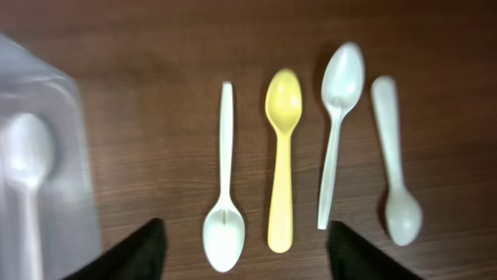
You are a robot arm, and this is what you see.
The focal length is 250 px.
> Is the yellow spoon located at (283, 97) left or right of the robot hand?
right
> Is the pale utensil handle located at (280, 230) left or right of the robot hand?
right
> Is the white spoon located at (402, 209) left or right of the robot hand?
right
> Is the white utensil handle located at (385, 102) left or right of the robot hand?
right
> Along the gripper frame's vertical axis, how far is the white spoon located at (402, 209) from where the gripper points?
8.2 cm down
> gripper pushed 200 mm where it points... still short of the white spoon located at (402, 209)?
no
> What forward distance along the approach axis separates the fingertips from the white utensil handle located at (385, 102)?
16.2 cm
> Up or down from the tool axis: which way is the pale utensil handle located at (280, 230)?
down
